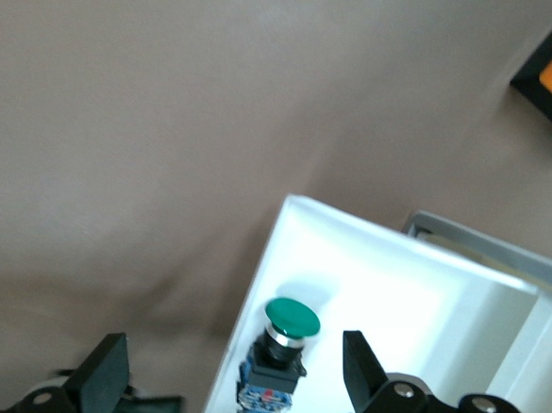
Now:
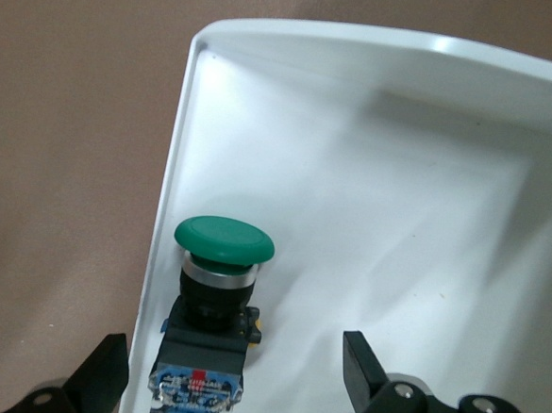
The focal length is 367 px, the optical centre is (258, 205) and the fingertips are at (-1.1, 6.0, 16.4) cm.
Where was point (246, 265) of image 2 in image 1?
[302, 336]
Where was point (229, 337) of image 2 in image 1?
[288, 372]
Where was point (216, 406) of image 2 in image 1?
[276, 411]
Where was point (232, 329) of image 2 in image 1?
[290, 367]
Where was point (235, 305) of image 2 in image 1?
[293, 355]
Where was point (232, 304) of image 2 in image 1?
[291, 354]
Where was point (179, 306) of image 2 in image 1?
[259, 351]
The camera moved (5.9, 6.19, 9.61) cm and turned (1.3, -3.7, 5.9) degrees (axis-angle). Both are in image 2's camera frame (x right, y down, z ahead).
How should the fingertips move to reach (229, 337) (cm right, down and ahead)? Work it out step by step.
Same point in image 1: (288, 372)
Lens distortion: small
With the camera's turn undone = (288, 372) rotated by (-1.3, 3.7, -5.9) degrees = (330, 378)
Shift in x = 330 - 229 = 101 px
Pixels from centre = 330 - 258 = 72 px
Depth = (focal length * move right - pixels from centre * move ahead) / shift = (367 * 5.9 - 72 * 9.61) / 101 = (2165.3 - 691.92) / 101 = 1473.38 / 101 = 14.6 cm
Right of the camera = (x - centre x) * depth / focal length = (229 - 258) * 14.6 / 367 = -1.2 cm
Down from the camera = (y - centre y) * depth / focal length = (337 - 205) * 14.6 / 367 = 5.3 cm
From the fingertips = (right, down, depth) - fingertips = (-1.2, 5.3, 14.6) - (-1.1, 6.0, 16.4) = (-0.1, -0.7, -1.8) cm
Would closing now pinch that exact spot? yes
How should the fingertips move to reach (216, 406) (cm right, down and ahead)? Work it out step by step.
Same point in image 1: (276, 411)
Lens distortion: small
With the camera's turn undone = (276, 411) rotated by (-1.3, 3.7, -5.9) degrees = (322, 419)
Shift in x = 322 - 216 = 106 px
Pixels from centre = 322 - 258 = 64 px
Depth = (focal length * move right - pixels from centre * move ahead) / shift = (367 * 5.9 - 64 * 9.61) / 106 = (2165.3 - 615.04) / 106 = 1550.26 / 106 = 14.6 cm
Right of the camera = (x - centre x) * depth / focal length = (216 - 258) * 14.6 / 367 = -1.7 cm
Down from the camera = (y - centre y) * depth / focal length = (406 - 205) * 14.6 / 367 = 8.0 cm
From the fingertips = (right, down, depth) - fingertips = (-1.7, 8.0, 14.6) - (-1.1, 6.0, 16.4) = (-0.6, 2.0, -1.8) cm
Would closing now pinch that exact spot? no
